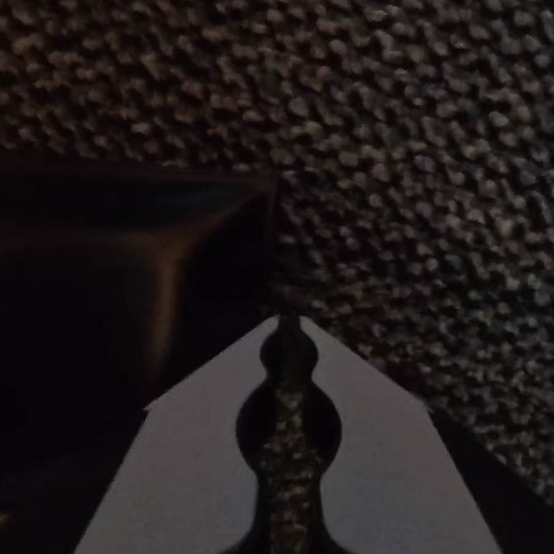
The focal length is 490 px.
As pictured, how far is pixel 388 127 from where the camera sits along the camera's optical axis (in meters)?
0.162

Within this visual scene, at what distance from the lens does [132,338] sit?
15.7 centimetres

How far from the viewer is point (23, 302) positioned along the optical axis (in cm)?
15.7

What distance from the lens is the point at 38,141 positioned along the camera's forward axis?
0.164 metres

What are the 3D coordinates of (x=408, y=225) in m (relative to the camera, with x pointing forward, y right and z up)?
(0.162, 0.043, 0.015)

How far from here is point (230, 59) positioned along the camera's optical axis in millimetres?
164

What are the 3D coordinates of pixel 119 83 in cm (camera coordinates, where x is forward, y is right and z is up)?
(16.4, -4.8, 5.7)

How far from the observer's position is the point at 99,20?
0.540 feet

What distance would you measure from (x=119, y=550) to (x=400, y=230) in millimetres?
127

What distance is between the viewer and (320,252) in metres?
0.162

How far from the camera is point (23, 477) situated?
15.6 cm

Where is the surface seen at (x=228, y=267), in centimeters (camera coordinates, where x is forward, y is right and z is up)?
(16.0, -1.5, 0.1)

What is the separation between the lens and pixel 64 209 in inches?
6.28
